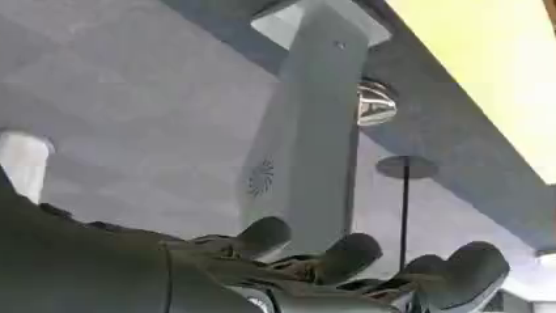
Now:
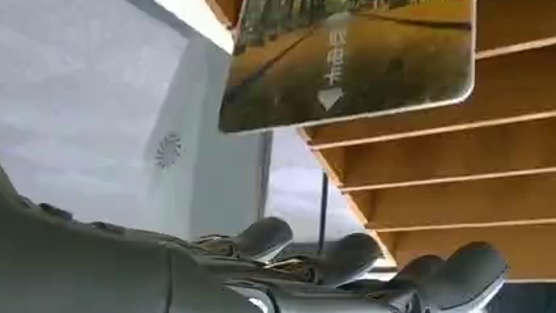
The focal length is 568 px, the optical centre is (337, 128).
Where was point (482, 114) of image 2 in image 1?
out of view
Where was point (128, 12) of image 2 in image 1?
[221, 52]
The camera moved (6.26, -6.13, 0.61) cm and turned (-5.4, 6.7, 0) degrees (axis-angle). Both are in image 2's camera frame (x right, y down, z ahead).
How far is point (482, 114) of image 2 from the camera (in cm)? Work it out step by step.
Same point in image 1: out of view, so can't triangulate
Depth ≈ 16.6 cm
